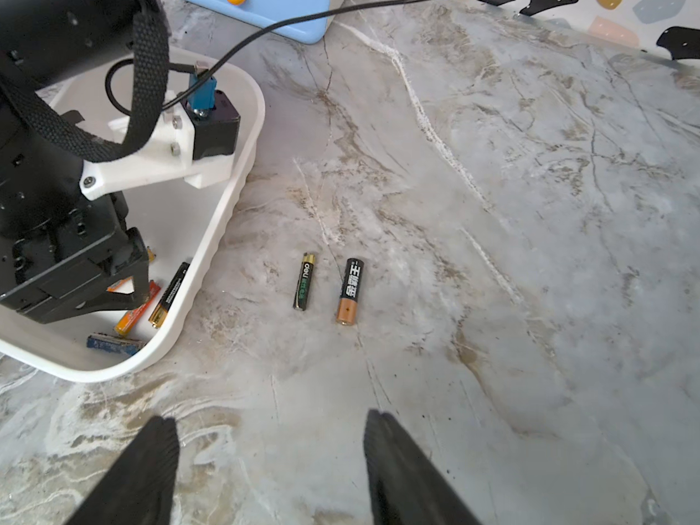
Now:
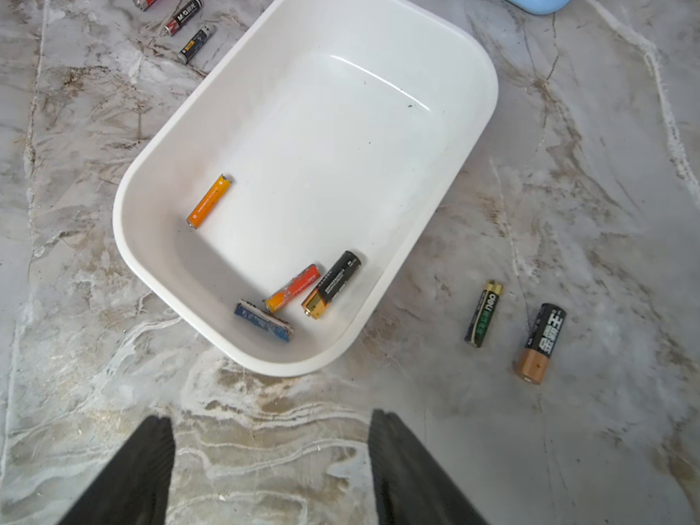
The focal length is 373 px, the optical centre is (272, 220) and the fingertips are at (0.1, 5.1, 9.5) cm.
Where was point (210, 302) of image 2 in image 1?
[63, 344]
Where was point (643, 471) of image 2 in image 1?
[442, 366]
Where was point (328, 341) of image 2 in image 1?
[165, 337]
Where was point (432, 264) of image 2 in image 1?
[260, 254]
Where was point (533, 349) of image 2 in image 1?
[343, 297]
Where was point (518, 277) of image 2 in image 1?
[328, 245]
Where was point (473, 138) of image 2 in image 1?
[252, 144]
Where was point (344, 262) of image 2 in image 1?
[180, 272]
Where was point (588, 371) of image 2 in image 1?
[391, 302]
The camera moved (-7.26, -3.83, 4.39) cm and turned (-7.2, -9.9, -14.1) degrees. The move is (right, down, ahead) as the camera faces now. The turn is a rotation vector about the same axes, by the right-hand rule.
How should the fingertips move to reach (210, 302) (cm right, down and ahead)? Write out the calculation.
Match in image 1: (63, 344)
Lens distortion: small
With the camera's turn undone = (63, 344) rotated by (7.2, 9.9, 14.1) degrees = (129, 245)
Disparity in x = 129 - 210 = -81 px
Pixels from centre = 129 - 272 = -143 px
Depth = (focal length × move right - pixels from centre × move ahead) / disparity = (373 × (-7.26) - (-143) × 4.39) / (-81) = (-2707.98 - (-627.77)) / (-81) = -2080.21 / (-81) = 25.7 cm
Right of the camera ≈ -4.3 cm
Down from the camera ≈ 5.3 cm
From the fingertips = (right, down, depth) - fingertips = (-4.3, 5.3, 25.7) - (0.1, 5.1, 9.5) = (-4.4, 0.2, 16.2) cm
Between the fingers? no
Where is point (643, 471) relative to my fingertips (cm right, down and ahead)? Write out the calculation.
Match in image 1: (442, 366)
Lens distortion: small
With the camera's turn undone = (442, 366) rotated by (7.2, 9.9, 14.1) degrees = (477, 371)
Disparity in x = 477 - 643 = -166 px
Pixels from centre = 477 - 272 = 205 px
Depth = (focal length × move right - pixels from centre × move ahead) / disparity = (373 × (-7.26) - 205 × 4.39) / (-166) = (-2707.98 - 899.95) / (-166) = -3607.93 / (-166) = 21.7 cm
Right of the camera ≈ 21.6 cm
Down from the camera ≈ 13.6 cm
From the fingertips = (right, down, depth) - fingertips = (21.6, 13.6, 21.7) - (0.1, 5.1, 9.5) = (21.5, 8.5, 12.2) cm
Between the fingers? no
